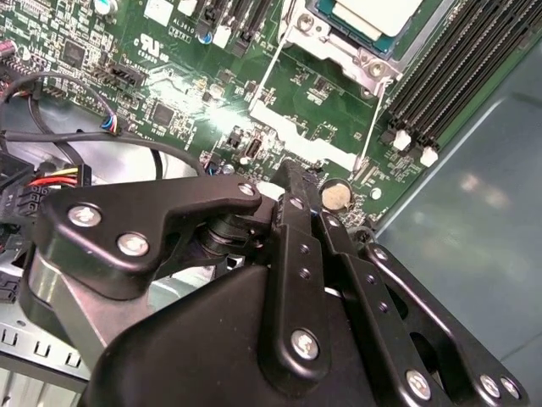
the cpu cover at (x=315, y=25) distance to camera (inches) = 7
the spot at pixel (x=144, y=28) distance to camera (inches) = 7
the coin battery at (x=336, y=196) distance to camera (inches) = 9
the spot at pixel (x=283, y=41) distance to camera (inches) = 7
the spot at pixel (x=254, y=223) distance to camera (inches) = 4
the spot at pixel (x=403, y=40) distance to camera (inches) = 7
